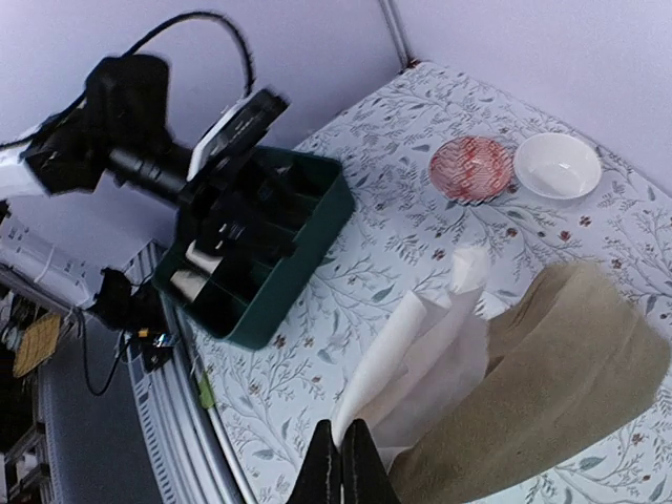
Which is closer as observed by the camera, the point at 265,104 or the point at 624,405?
the point at 265,104

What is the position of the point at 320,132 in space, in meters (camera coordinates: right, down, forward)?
(-0.035, -0.239, 0.705)

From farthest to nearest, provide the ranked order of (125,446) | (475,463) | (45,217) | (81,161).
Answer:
(45,217), (125,446), (475,463), (81,161)

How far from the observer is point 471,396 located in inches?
14.08

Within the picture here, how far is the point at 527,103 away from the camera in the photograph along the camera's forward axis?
1.773 ft

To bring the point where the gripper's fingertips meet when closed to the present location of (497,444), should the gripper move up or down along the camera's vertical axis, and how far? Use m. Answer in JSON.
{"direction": "down", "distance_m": 0.156}

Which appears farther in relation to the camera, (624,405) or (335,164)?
(335,164)

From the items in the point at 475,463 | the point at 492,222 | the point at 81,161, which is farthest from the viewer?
the point at 492,222

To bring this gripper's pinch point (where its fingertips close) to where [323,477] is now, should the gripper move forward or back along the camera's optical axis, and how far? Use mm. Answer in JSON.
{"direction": "back", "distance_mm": 29}

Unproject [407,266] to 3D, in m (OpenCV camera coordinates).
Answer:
(0.094, 0.022, 0.476)

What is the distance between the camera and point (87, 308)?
47.1cm

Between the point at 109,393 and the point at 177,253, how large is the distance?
32.4 cm

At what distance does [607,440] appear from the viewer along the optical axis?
26.8cm

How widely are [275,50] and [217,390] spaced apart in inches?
24.24

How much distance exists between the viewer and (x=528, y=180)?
0.419 meters

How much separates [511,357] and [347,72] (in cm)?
65.7

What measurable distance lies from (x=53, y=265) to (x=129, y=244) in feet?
1.067

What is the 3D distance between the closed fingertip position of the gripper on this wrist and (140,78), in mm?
275

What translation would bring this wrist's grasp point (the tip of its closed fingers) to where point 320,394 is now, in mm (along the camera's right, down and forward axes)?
(-23, 129, 333)

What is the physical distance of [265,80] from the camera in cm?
65.3

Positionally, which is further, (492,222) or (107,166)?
(492,222)

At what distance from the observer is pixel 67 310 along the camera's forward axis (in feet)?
2.314

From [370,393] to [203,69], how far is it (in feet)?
2.159

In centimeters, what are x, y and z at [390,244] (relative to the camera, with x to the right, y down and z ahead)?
(7.4, -0.8, 50.5)

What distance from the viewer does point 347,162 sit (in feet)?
2.059

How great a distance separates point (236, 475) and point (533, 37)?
0.763 metres

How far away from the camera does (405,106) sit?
651 mm
